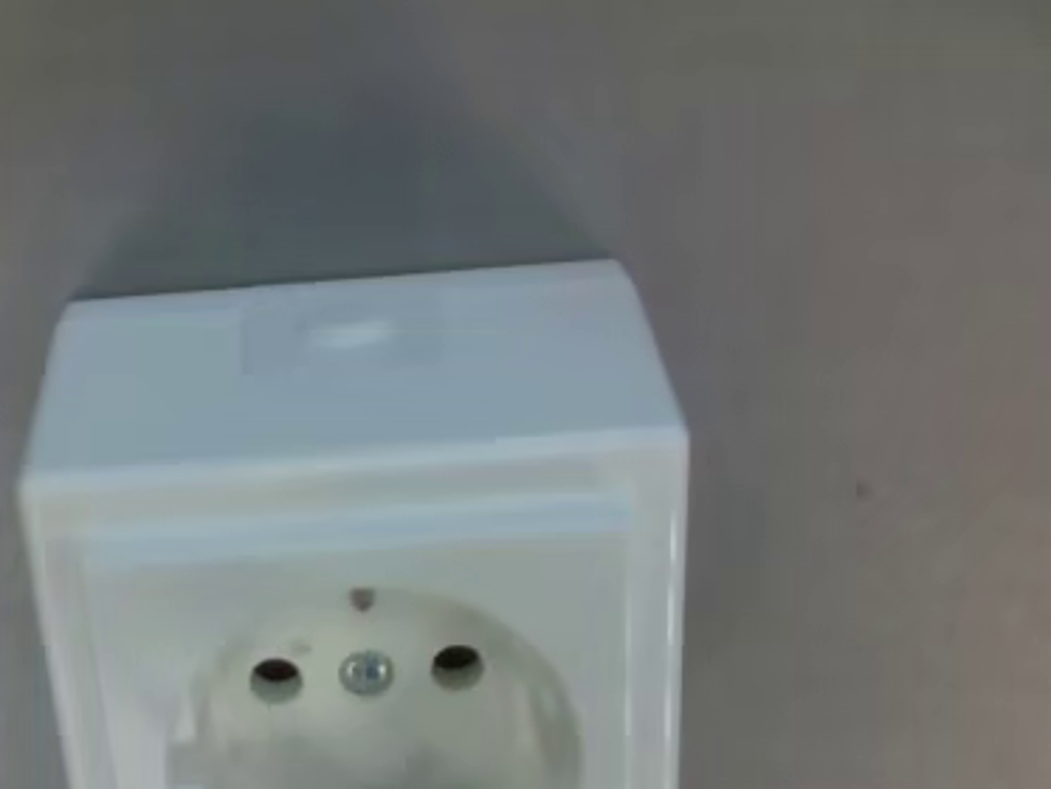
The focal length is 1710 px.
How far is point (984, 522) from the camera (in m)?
0.208
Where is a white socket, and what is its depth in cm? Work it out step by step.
Position in the image: (345, 480)
Edges: (46, 644), (676, 605)
Size in pixels = sqrt((676 - 46)^2 + (644 - 605)^2) = 631 px
True size ≈ 5.8 cm
Distance from the camera = focal length * true size / size in pixels = 1710 * 5.8 / 631 = 15.7 cm
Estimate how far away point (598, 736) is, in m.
0.163
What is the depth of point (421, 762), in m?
0.182
